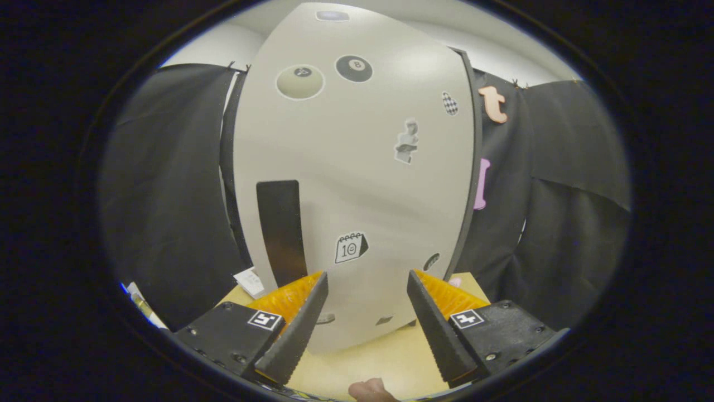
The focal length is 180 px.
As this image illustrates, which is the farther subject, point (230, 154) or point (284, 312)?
point (230, 154)

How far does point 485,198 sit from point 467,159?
73.9 cm

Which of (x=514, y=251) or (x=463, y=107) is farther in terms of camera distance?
(x=514, y=251)

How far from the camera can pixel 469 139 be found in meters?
0.27

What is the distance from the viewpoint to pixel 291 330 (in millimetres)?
71

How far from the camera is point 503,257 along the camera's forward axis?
93.5 centimetres

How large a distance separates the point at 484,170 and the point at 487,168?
0.091 feet

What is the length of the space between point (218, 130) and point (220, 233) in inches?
26.93

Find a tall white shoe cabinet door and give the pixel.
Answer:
(357,167)

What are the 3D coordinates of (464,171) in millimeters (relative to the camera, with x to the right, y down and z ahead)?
(188, -77, 292)

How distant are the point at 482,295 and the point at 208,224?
1.45 metres

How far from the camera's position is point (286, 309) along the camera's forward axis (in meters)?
0.09

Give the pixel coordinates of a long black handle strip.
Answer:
(280, 229)

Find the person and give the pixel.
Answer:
[371,389]

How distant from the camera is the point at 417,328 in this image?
479mm

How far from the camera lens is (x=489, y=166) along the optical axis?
31.00 inches

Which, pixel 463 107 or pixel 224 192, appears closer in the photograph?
pixel 463 107

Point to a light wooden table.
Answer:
(379,360)

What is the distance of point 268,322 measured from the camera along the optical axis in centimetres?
6.6

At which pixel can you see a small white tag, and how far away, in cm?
[250, 282], 54.1 cm

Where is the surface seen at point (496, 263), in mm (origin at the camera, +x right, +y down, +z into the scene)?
(927, 441, 962)

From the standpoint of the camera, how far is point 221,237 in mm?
807
